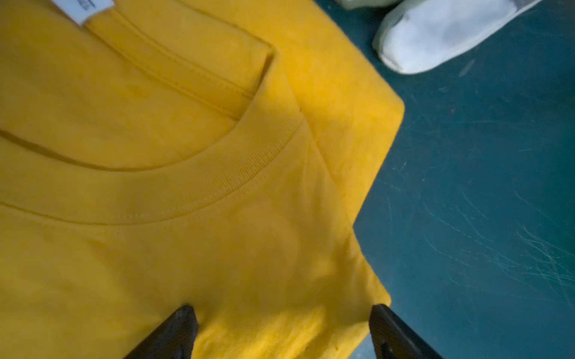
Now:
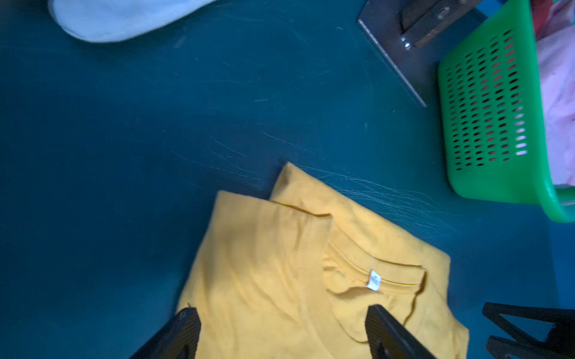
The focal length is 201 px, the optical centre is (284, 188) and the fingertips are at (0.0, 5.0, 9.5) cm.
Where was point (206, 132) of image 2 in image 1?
[460, 185]
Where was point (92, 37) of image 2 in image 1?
[409, 68]
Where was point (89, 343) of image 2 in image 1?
out of view
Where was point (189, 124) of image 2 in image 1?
[447, 174]
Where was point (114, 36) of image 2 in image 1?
[428, 68]
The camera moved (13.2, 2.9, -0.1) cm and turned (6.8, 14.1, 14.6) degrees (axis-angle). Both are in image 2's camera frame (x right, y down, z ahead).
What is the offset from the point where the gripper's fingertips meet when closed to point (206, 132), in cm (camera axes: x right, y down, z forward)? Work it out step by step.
Match in image 1: (460, 185)
Lens distortion: small
With the camera's turn undone = (460, 185) rotated by (-6.8, -14.1, -14.6) degrees = (384, 176)
Parallax in x = 384 - 206 = 178 px
Pixels from centre = 384 - 284 = 100 px
Depth = (focal length * move right - pixels from centre * move ahead) / parallax = (201 * 13.2 - 100 * (-0.1)) / 178 = (2653.2 - (-10)) / 178 = 2663.2 / 178 = 15.0 cm
Right of the camera ≈ -5.8 cm
Down from the camera ≈ -3.9 cm
From the fingertips = (right, down, depth) - fingertips = (-5.8, -3.9, 15.0) - (0.0, 5.0, 9.5) = (-5.8, -8.9, 5.5) cm
Between the fingers? no
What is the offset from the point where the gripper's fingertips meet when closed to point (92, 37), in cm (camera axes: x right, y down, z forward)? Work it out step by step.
Match in image 1: (409, 68)
Lens distortion: small
With the camera's turn undone = (409, 68) rotated by (-6.8, -14.1, -14.6) degrees = (318, 90)
Parallax in x = 318 - 92 = 226 px
Pixels from centre = 318 - 284 = 34 px
Depth = (focal length * move right - pixels from centre * move ahead) / parallax = (201 * 13.2 - 34 * (-0.1)) / 226 = (2653.2 - (-3.4)) / 226 = 2656.6 / 226 = 11.8 cm
Right of the camera ≈ -11.3 cm
Down from the camera ≈ -8.4 cm
From the fingertips = (right, down, depth) - fingertips = (-11.3, -8.4, 11.8) - (0.0, 5.0, 9.5) = (-11.3, -13.4, 2.3) cm
Between the fingers? no
